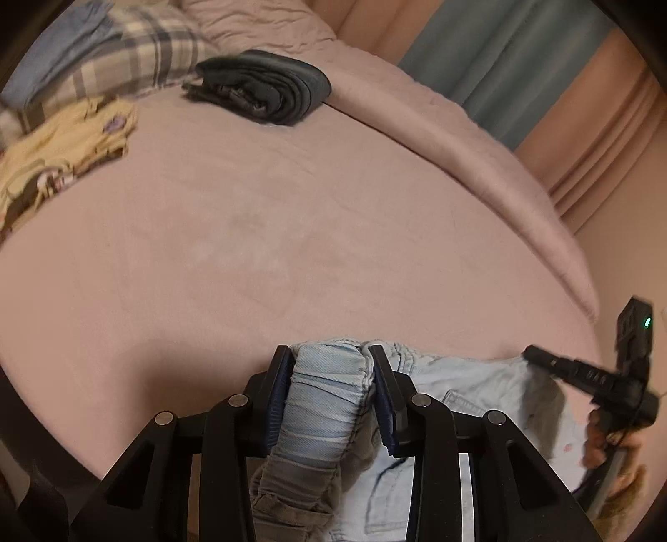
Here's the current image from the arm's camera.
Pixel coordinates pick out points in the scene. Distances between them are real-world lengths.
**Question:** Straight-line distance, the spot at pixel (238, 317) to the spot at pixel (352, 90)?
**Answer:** 52.1 centimeters

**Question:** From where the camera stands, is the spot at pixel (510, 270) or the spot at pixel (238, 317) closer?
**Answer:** the spot at pixel (238, 317)

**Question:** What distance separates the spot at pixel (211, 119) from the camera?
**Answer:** 28.6 centimeters

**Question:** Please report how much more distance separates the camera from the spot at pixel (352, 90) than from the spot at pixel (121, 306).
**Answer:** 29.4 centimeters

